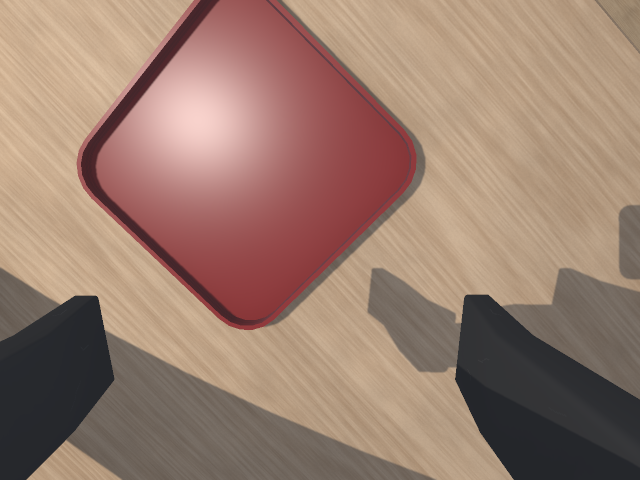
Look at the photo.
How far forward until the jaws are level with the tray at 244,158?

0.134 meters

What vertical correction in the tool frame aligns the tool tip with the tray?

0.022 meters up

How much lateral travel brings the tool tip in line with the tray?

0.032 meters to the left

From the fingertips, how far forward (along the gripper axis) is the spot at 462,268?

0.120 meters

